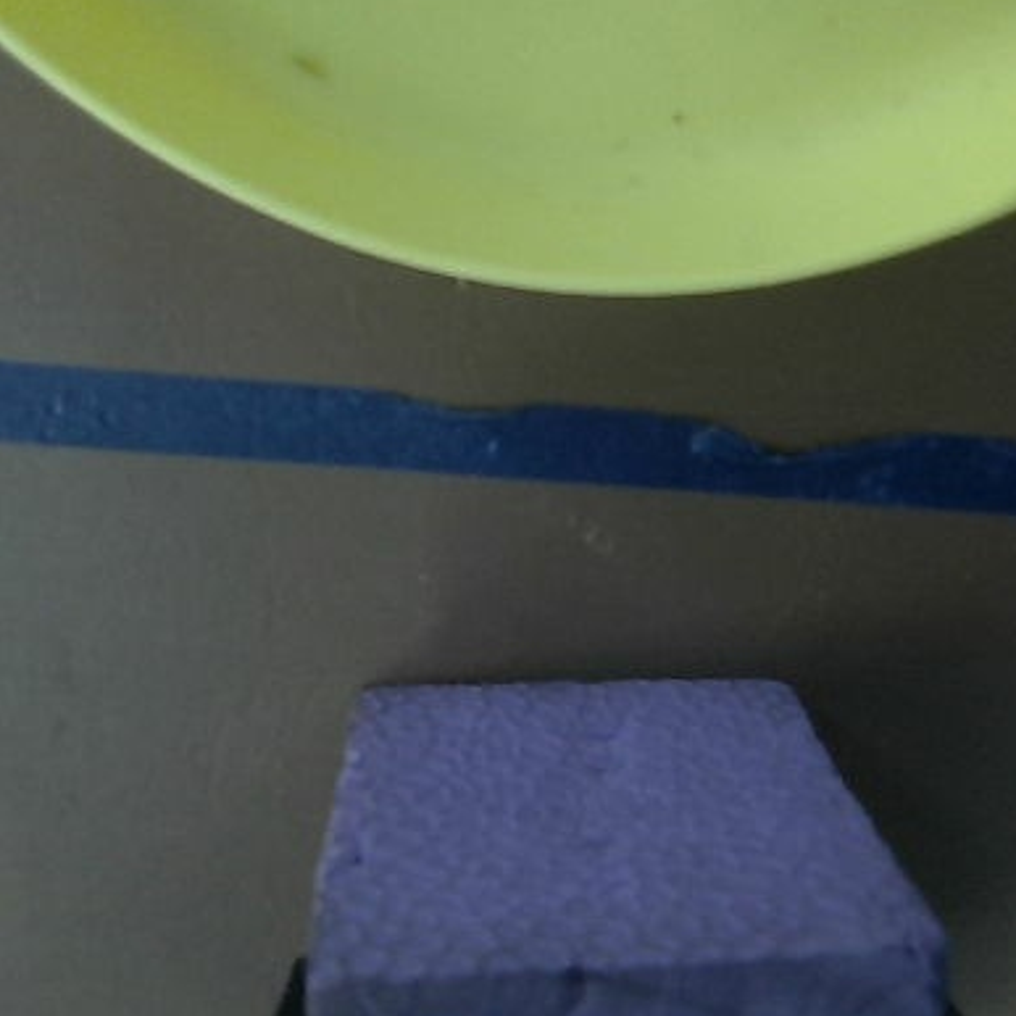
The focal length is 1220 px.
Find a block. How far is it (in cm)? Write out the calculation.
Pixel: (622, 938)
Opposite edges: (314, 934), (943, 934)
Span in the image = 943 - 314 = 629 px
True span ≈ 6.0 cm
Depth = focal length × true span / span in the image = 1220 × 6.0 / 629 = 11.6 cm
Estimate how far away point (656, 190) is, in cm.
13.5
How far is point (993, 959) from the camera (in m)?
0.188
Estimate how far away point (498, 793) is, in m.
0.136
